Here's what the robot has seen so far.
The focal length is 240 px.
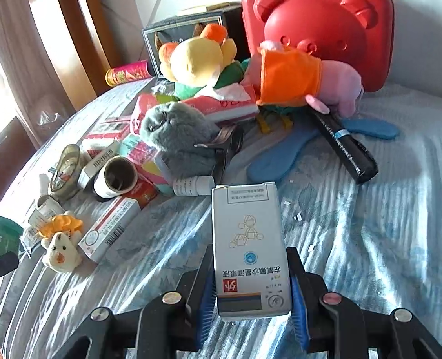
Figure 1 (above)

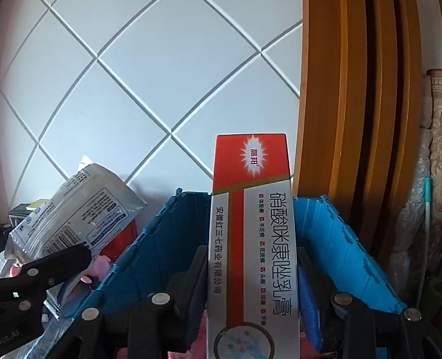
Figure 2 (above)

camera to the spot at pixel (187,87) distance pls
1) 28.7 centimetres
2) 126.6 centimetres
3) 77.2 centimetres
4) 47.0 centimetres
3) 77.2 centimetres
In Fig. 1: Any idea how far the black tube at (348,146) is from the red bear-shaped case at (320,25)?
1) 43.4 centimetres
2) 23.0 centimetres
2) 23.0 centimetres
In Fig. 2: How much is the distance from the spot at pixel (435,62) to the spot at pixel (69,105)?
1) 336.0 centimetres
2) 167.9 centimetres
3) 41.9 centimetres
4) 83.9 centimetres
2) 167.9 centimetres
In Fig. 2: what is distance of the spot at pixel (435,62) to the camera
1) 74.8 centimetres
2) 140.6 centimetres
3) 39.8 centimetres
1) 74.8 centimetres
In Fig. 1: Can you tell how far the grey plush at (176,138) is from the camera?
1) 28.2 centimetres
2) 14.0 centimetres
1) 28.2 centimetres
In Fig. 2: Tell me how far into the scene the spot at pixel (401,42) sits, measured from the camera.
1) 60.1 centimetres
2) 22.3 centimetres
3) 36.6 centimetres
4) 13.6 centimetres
1) 60.1 centimetres
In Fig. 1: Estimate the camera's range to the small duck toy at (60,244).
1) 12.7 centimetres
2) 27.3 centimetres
2) 27.3 centimetres
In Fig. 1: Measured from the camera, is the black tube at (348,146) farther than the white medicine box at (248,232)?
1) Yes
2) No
1) Yes
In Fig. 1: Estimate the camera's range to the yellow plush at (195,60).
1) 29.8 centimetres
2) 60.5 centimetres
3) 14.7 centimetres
1) 29.8 centimetres
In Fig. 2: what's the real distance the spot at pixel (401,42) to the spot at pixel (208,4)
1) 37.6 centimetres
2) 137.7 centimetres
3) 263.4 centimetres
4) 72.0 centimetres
4) 72.0 centimetres
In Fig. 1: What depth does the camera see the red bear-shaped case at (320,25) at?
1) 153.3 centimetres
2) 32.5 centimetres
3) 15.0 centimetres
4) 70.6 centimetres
2) 32.5 centimetres
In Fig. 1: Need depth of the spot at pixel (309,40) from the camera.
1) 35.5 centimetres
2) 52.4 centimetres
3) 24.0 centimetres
1) 35.5 centimetres
